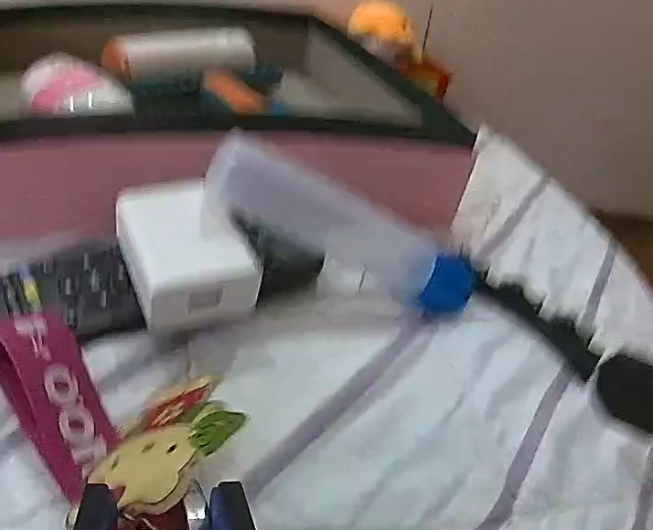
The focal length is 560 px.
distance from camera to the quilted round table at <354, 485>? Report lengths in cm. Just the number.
16.5

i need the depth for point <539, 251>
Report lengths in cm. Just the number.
32.2

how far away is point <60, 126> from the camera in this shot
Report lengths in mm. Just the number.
201

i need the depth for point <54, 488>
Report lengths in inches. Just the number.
5.3

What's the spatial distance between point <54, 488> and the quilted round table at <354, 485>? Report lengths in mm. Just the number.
90

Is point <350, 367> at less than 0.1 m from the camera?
no

